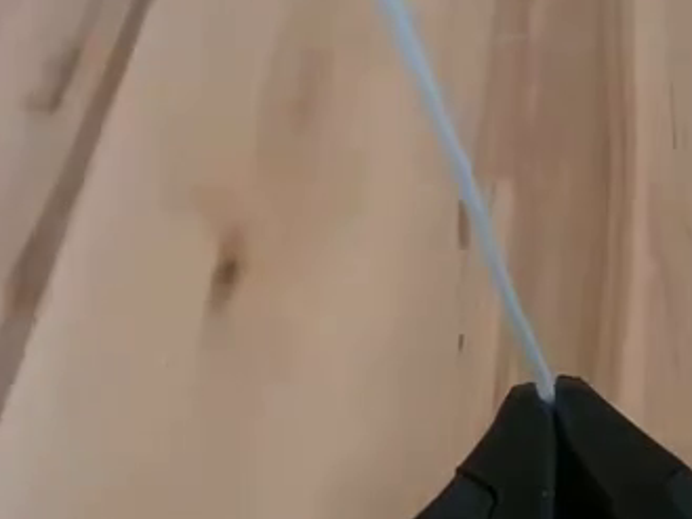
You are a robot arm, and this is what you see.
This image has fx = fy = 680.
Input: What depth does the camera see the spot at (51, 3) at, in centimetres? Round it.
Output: 25
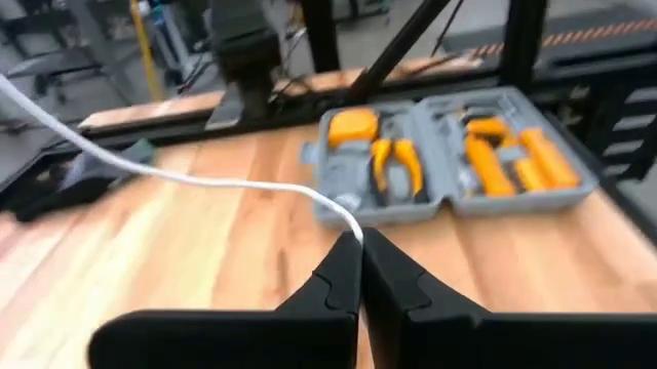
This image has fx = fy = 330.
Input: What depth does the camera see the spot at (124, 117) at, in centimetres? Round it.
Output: 64
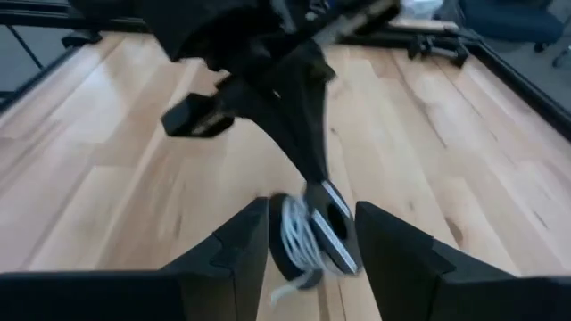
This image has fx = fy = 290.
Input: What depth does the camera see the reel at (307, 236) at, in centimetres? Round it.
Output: 17
